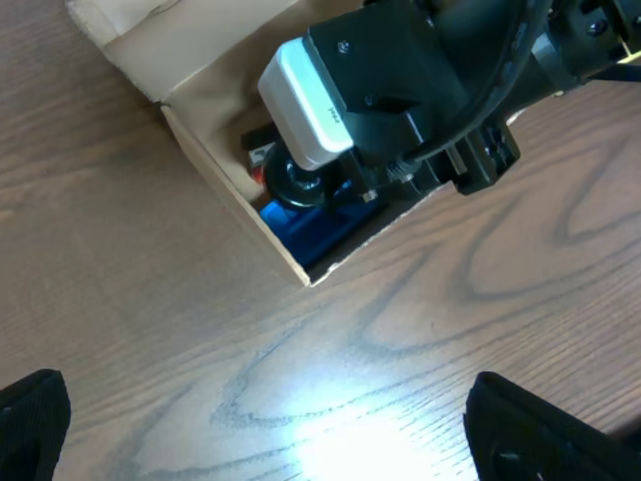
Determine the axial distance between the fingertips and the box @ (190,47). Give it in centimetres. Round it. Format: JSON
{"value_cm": 21}
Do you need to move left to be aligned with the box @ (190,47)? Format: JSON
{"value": true}
